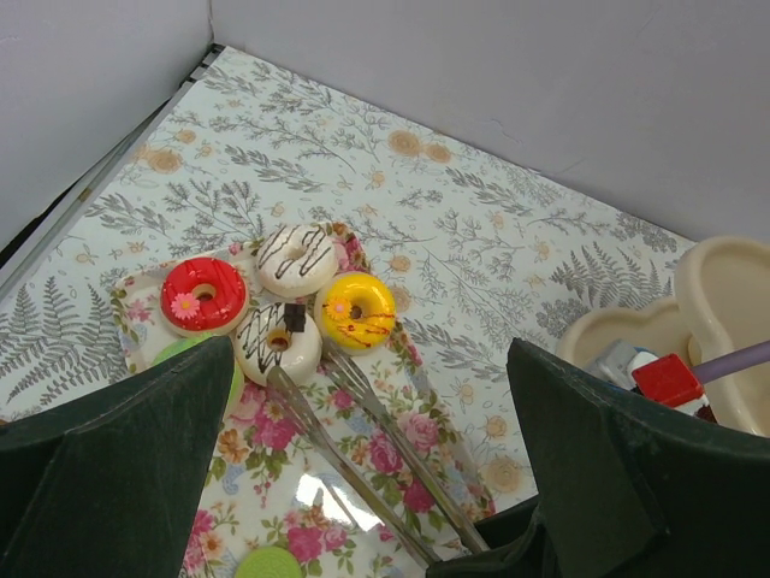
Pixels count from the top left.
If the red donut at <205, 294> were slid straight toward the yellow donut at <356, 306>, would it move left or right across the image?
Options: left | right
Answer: right
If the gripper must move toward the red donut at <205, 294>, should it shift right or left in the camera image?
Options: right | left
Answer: left
